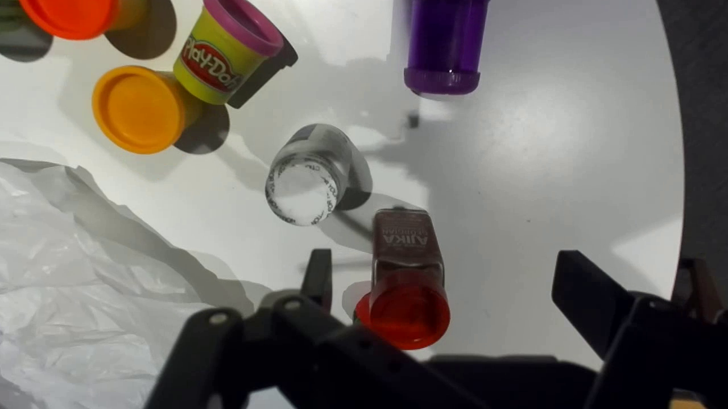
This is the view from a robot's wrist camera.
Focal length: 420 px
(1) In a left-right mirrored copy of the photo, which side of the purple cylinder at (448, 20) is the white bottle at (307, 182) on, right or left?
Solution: right
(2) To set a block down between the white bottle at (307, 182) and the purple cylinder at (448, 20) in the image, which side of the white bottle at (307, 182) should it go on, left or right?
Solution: right
